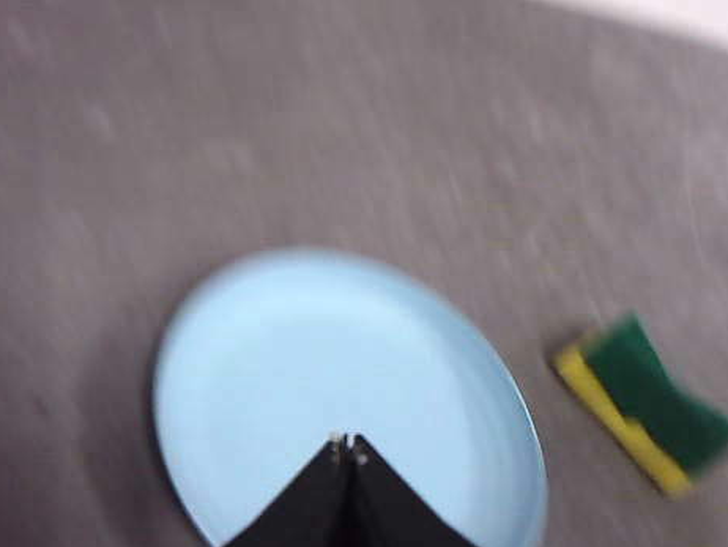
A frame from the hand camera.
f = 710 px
Query: what depth is the surface at [558, 420] at
(Unit: metres)
Result: 0.436 metres
Query: So how far is the surface at [59, 435] from the surface at [65, 44]? (Unit: metres)
Result: 0.269 metres
Query: What is the depth value of the surface at [65, 44]? (Unit: metres)
Result: 0.454 metres
Query: How far back from the lens is the surface at [59, 435]? (Unit: metres)
Result: 0.297 metres
